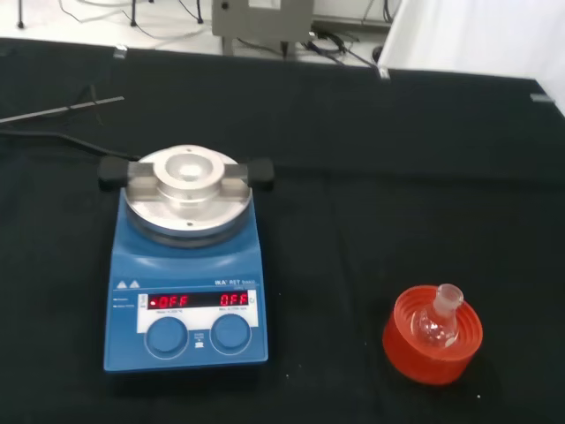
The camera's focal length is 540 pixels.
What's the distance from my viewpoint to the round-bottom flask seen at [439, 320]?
55.5 cm.
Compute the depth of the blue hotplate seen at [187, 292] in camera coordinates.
55.9 cm.
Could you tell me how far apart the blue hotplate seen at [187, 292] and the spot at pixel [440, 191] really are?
43.5 cm.
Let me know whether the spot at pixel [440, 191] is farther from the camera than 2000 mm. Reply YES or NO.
NO.
